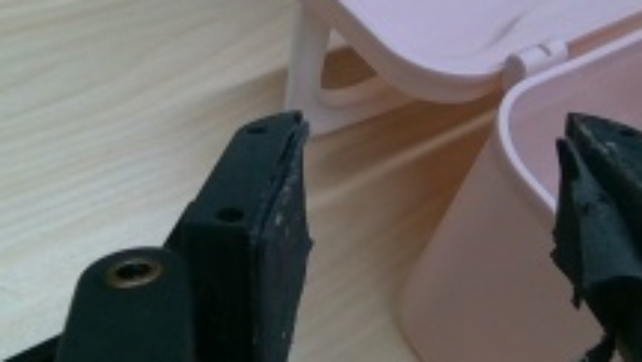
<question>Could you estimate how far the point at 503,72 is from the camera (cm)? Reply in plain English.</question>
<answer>The point at 503,72 appears at a camera distance of 19.0 cm.</answer>
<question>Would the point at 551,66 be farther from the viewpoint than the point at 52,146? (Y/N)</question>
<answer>N</answer>
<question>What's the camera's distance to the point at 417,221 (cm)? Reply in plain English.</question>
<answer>Seen from the camera, the point at 417,221 lies at a depth of 30.3 cm.</answer>
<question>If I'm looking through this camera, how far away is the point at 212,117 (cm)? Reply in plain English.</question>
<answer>The point at 212,117 sits 31.7 cm from the camera.</answer>
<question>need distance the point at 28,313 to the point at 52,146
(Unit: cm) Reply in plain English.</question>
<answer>From the point at 28,313 to the point at 52,146 it is 7.6 cm.</answer>
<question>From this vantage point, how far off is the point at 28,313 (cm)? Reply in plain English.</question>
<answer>The point at 28,313 has a depth from the camera of 25.2 cm.</answer>
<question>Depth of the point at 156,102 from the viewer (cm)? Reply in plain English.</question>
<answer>The camera is separated from the point at 156,102 by 31.6 cm.</answer>
